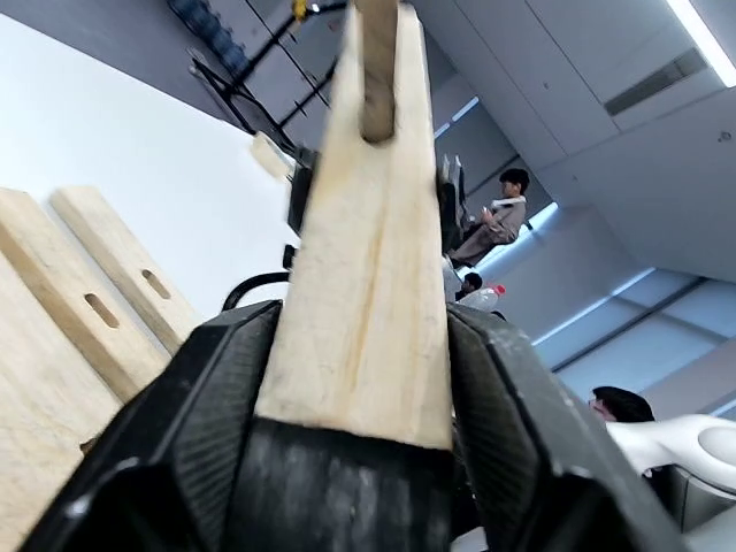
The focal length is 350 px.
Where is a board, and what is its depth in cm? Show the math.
Position in the image: (108, 240)
Edge pixels: (109, 276), (144, 248)
Apparent size = sqrt((144 - 109)^2 + (276 - 248)^2) = 45 px
True size ≈ 3.7 cm
Depth = focal length * true size / apparent size = 350 * 3.7 / 45 = 28.8 cm
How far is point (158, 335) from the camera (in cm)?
28.9
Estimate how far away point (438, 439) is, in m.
0.07
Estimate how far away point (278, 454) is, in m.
0.07
